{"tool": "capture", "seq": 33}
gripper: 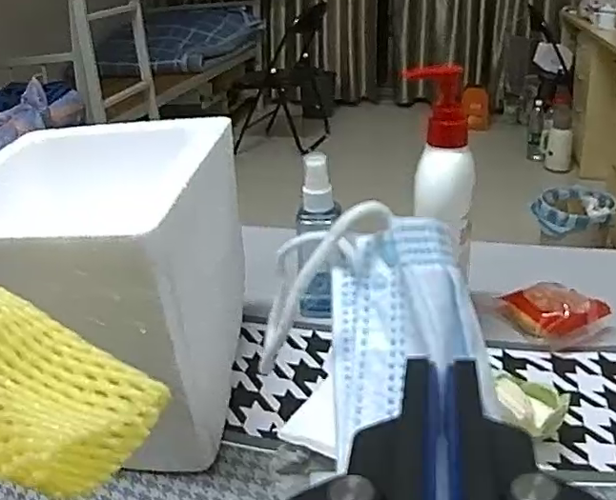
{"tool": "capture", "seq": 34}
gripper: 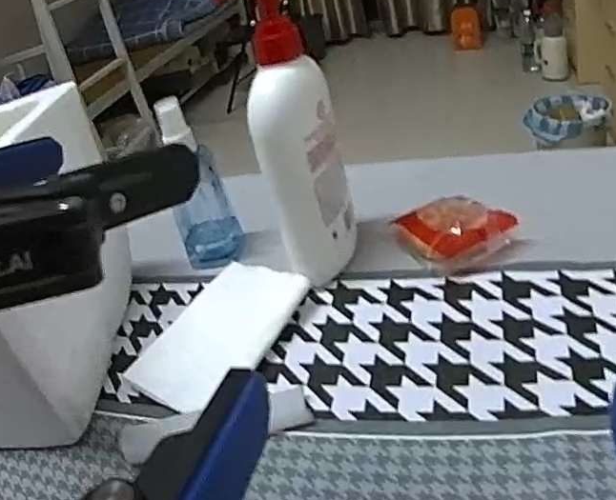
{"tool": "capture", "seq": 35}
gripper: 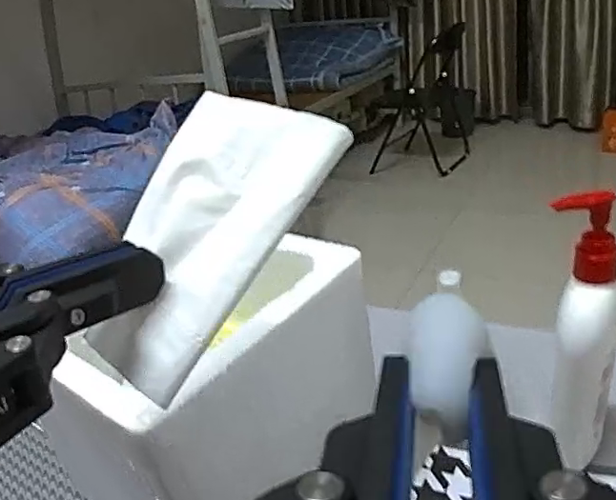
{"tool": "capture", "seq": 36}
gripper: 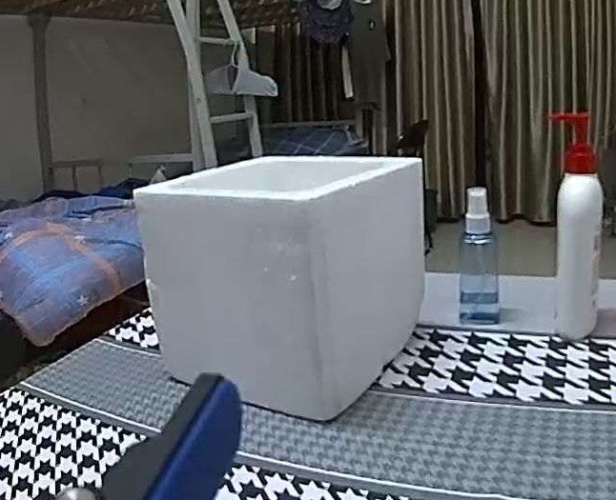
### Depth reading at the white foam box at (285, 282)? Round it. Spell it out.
thirty-eight centimetres

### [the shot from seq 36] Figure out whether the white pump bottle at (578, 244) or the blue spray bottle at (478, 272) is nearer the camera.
the white pump bottle

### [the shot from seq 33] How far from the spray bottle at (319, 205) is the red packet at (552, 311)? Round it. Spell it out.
nineteen centimetres

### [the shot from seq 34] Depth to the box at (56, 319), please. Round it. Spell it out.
thirty-two centimetres

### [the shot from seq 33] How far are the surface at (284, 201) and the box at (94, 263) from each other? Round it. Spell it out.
two hundred twenty-seven centimetres

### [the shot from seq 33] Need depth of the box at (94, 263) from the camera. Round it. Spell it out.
twenty-six centimetres

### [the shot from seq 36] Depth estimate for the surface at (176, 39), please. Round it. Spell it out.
three hundred fifty-five centimetres

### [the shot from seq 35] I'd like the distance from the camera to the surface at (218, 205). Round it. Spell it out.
twenty-one centimetres

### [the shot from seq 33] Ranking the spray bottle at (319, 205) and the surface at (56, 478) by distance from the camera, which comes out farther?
the spray bottle at (319, 205)

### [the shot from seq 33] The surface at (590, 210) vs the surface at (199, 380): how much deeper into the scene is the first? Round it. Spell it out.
one hundred thirty-six centimetres

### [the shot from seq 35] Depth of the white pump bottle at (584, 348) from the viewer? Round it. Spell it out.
thirty centimetres

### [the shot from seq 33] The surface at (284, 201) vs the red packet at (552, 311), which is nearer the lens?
the red packet at (552, 311)

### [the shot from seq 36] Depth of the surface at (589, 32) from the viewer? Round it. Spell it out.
three hundred thirty centimetres

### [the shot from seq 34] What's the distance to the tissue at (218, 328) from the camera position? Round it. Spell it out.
thirty-six centimetres

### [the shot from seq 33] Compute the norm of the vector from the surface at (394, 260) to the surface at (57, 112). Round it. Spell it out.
one hundred ninety-eight centimetres

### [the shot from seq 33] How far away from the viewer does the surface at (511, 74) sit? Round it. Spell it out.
three hundred twenty-one centimetres

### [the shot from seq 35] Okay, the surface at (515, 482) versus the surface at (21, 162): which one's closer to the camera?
the surface at (515, 482)

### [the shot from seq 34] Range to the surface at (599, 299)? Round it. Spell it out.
thirty-one centimetres

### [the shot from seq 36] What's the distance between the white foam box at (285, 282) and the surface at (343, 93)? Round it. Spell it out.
three hundred eighty-eight centimetres

